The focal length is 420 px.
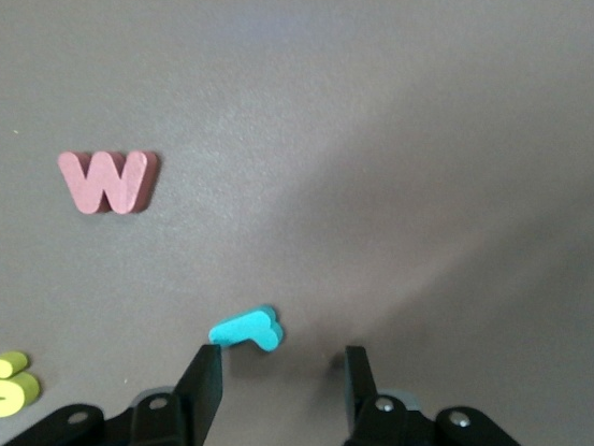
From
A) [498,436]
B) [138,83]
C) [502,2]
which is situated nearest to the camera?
[498,436]

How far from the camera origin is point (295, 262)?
0.533 feet

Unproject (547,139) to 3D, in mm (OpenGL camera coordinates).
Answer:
(89, 30, -144)

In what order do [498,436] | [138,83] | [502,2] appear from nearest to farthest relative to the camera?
[498,436], [502,2], [138,83]

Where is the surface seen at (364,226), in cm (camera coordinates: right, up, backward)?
(2.6, -0.1, -15.7)

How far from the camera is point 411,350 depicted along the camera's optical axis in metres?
0.159

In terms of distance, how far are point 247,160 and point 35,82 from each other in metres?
0.093

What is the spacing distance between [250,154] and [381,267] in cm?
6.6

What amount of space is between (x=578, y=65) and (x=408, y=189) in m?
0.072

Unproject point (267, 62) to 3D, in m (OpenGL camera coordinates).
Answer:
(-0.011, 0.060, -0.156)

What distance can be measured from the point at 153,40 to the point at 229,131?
4.6 centimetres

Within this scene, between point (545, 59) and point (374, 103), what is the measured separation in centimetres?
6.1

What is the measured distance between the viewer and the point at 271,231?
16.3cm

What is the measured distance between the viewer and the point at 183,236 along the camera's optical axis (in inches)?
6.62

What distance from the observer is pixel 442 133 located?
14.9cm

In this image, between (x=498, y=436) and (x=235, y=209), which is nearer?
(x=498, y=436)

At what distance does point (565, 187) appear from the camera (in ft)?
0.474

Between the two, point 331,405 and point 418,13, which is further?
point 331,405

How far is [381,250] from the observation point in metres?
0.157

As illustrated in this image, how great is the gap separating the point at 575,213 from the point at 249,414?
0.484ft

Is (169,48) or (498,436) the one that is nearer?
(498,436)

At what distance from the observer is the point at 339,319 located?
0.162 metres

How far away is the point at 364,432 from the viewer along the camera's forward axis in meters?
0.102
